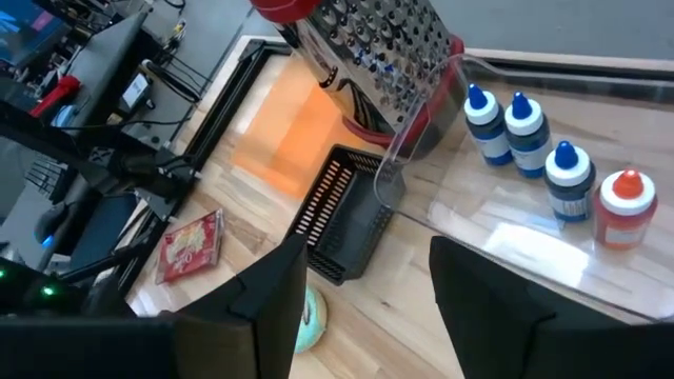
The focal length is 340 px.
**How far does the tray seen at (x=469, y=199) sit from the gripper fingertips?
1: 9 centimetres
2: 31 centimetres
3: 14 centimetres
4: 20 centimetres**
2

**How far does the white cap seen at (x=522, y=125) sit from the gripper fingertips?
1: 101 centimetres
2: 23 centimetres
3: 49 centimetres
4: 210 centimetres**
2

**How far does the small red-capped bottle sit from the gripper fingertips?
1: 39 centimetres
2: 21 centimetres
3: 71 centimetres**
2

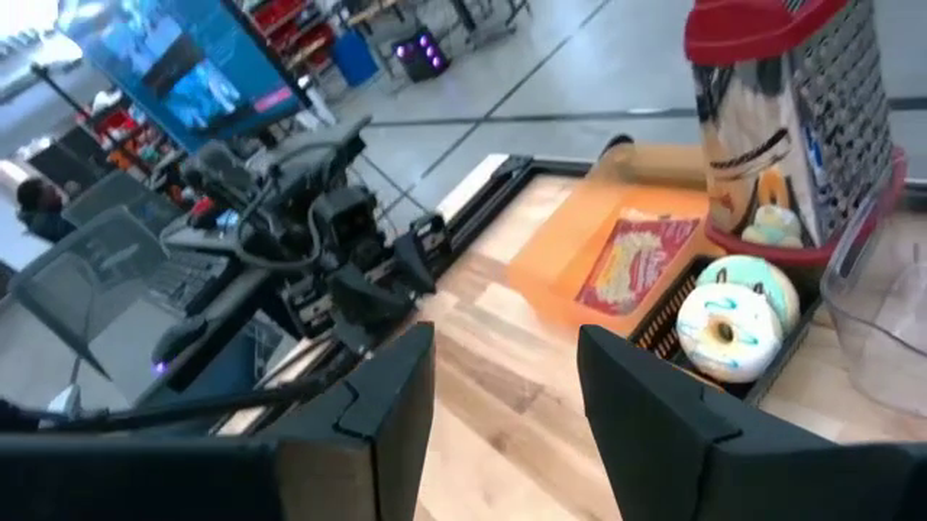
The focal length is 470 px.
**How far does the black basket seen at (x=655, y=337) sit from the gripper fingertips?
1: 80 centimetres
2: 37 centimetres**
2

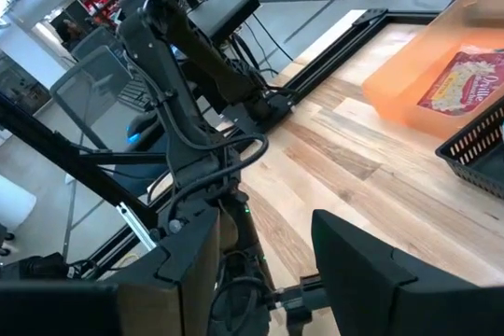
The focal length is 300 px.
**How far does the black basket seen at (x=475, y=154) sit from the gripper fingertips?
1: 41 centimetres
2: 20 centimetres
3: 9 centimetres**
1

